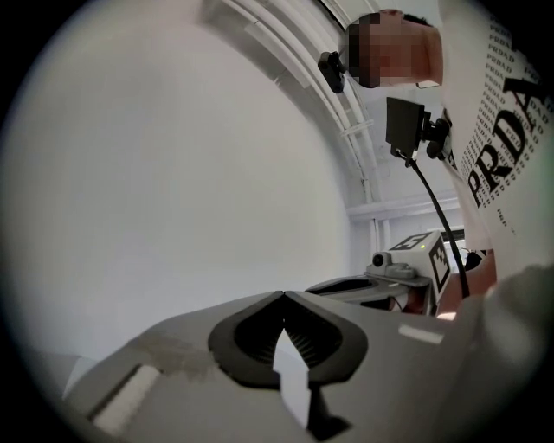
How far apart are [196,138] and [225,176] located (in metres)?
0.201

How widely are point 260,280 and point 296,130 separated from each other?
1124 mm

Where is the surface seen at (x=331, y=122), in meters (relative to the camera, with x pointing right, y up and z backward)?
(0.767, 1.438, -1.549)

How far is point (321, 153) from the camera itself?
126.7 centimetres

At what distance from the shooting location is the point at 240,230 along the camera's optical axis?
51.1cm

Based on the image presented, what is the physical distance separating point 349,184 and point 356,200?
29.3cm

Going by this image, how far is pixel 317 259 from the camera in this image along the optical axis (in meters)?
0.908

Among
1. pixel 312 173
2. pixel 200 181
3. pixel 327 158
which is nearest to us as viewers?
pixel 200 181

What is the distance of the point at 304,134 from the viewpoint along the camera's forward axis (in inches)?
41.05

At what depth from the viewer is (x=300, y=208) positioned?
828mm

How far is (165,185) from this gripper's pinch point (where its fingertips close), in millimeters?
469

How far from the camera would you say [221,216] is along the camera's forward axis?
0.462 meters

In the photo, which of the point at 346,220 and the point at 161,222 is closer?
the point at 161,222

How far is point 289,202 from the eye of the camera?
2.473 ft

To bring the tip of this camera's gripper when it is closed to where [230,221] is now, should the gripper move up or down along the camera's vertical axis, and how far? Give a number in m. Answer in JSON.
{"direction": "up", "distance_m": 0.051}

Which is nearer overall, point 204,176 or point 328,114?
point 204,176

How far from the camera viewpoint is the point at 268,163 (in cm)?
67.1

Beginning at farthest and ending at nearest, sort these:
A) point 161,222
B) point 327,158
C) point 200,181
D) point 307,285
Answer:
point 327,158 > point 307,285 > point 200,181 > point 161,222

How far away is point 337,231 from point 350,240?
516 millimetres

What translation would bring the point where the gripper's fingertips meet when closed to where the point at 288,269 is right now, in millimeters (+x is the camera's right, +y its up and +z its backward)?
(44, -206, -568)

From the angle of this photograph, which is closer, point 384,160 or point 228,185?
point 228,185

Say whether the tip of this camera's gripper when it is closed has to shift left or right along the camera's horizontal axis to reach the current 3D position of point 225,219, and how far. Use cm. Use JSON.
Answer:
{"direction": "left", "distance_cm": 21.0}

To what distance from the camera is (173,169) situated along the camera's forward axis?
1.164ft

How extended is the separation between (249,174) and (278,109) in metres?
0.702

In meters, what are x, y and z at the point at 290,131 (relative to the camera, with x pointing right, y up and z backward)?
(0.088, 0.686, -0.883)

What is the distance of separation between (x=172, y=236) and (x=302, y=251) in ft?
2.188

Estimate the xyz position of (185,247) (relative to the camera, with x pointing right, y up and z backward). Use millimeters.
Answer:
(-299, -85, -364)
